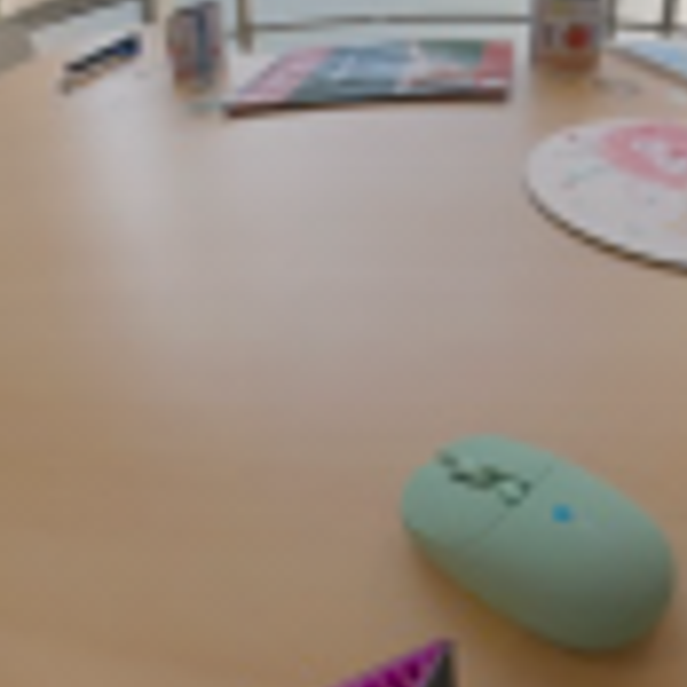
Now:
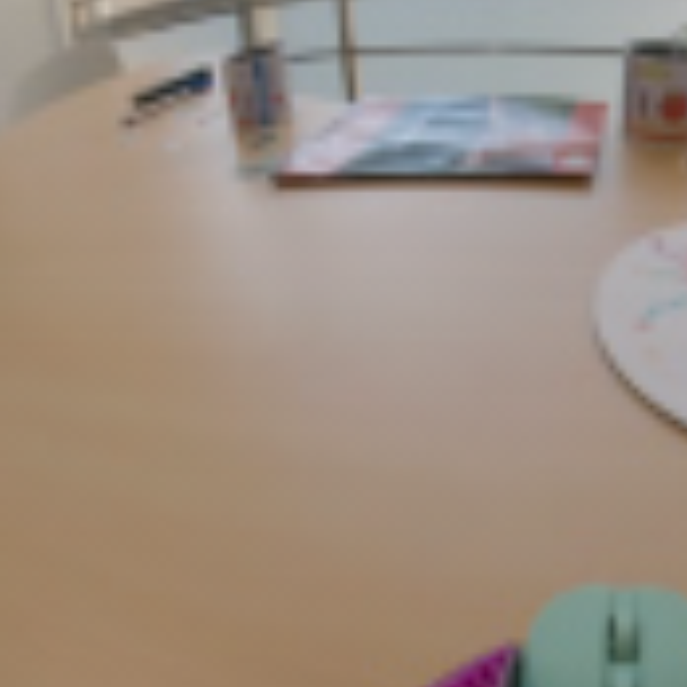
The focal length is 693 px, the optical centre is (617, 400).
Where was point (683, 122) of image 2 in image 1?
[584, 50]
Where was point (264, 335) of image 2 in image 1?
[241, 216]
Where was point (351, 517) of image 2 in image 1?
[345, 323]
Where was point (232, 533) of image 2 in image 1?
[239, 347]
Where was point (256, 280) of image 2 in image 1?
[224, 180]
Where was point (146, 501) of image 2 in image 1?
[151, 340]
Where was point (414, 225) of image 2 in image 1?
[359, 132]
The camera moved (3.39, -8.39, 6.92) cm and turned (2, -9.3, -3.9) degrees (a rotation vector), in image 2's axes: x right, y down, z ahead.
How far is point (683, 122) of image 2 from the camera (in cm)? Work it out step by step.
Same point in image 1: (584, 50)
Lens distortion: too large to triangulate
Depth by eye ≈ 55.3 cm
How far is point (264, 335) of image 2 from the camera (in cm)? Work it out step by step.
Same point in image 1: (241, 216)
Lens distortion: too large to triangulate
Depth by eye ≈ 36.8 cm
